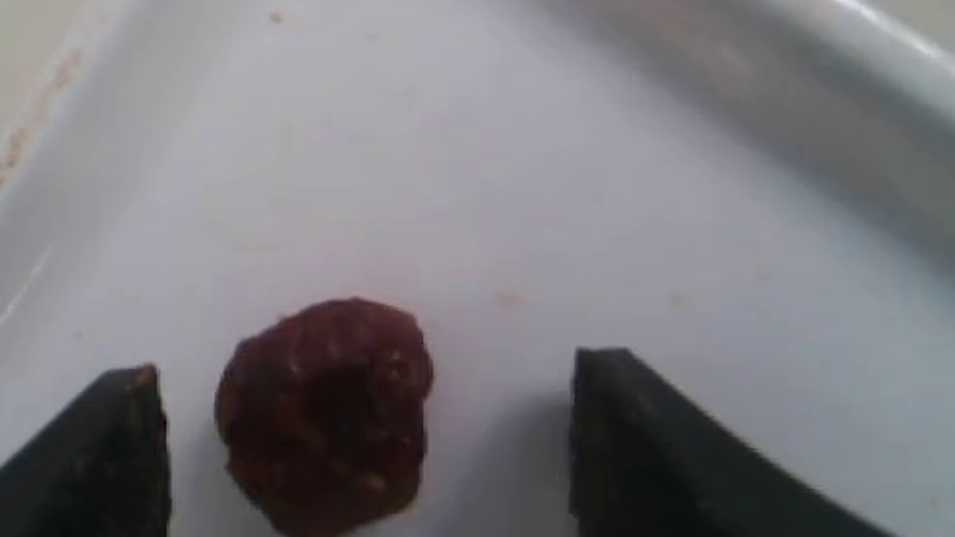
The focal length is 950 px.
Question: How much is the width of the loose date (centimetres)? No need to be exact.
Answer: 3cm

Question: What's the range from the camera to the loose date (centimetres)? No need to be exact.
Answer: 12cm

